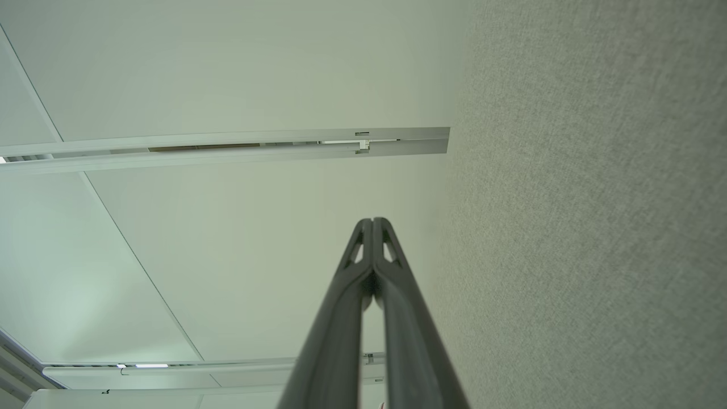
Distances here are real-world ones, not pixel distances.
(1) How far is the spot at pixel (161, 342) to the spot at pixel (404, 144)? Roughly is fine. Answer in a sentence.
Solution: In the real scene, the spot at pixel (161, 342) and the spot at pixel (404, 144) are separated by 1.31 metres, point to point.
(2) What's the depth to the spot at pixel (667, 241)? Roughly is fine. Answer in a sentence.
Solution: The z-distance from the camera to the spot at pixel (667, 241) is 0.12 metres.
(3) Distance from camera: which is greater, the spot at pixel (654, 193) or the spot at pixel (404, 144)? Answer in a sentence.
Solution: Between the spot at pixel (404, 144) and the spot at pixel (654, 193), the one that lies farther from the camera is the spot at pixel (404, 144).
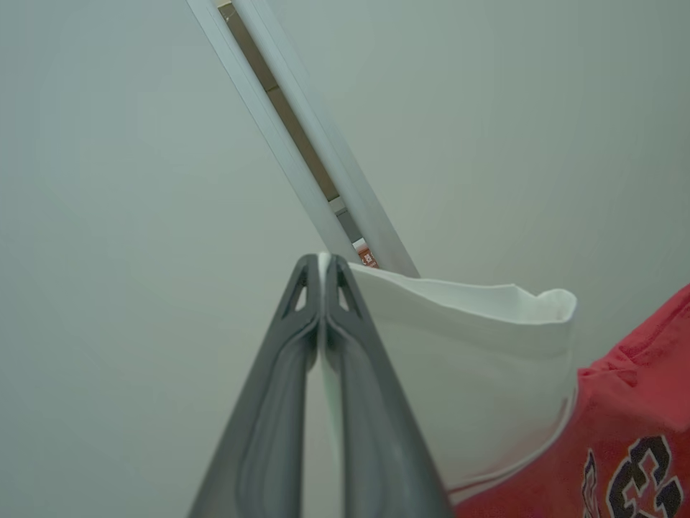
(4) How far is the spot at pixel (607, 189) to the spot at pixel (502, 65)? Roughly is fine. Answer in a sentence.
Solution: In the real scene, the spot at pixel (607, 189) and the spot at pixel (502, 65) are separated by 0.24 metres, point to point.
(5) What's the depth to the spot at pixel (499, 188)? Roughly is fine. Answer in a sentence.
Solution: The z-distance from the camera to the spot at pixel (499, 188) is 0.50 metres.
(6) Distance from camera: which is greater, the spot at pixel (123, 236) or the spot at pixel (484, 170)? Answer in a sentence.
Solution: Between the spot at pixel (484, 170) and the spot at pixel (123, 236), the one that lies farther from the camera is the spot at pixel (484, 170).
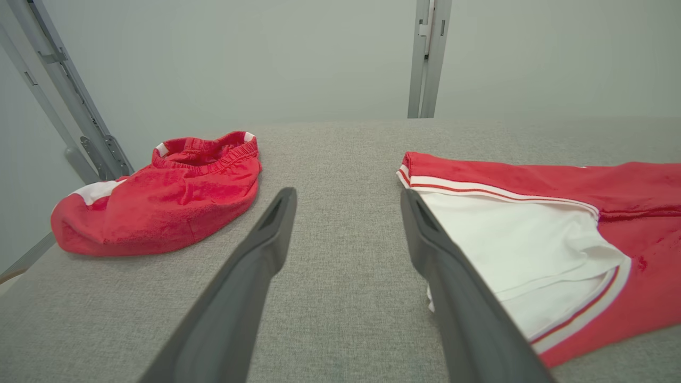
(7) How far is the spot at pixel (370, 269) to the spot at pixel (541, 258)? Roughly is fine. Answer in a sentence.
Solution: In the real scene, the spot at pixel (370, 269) and the spot at pixel (541, 258) are separated by 0.13 metres, point to point.
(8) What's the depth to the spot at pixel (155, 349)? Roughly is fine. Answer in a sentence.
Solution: The z-distance from the camera to the spot at pixel (155, 349) is 0.18 metres.
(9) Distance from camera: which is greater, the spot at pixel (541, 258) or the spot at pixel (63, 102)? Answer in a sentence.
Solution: Between the spot at pixel (63, 102) and the spot at pixel (541, 258), the one that lies farther from the camera is the spot at pixel (63, 102).
